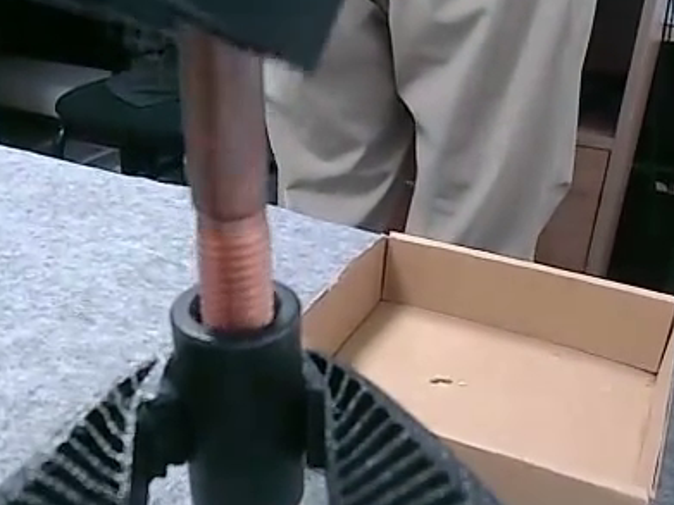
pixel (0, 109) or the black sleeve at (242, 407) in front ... The black sleeve at (242, 407)
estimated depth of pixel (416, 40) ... 70 centimetres
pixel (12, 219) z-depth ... 50 centimetres
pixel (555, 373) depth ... 38 centimetres
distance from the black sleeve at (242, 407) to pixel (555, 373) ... 29 centimetres
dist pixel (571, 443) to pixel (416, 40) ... 45 centimetres
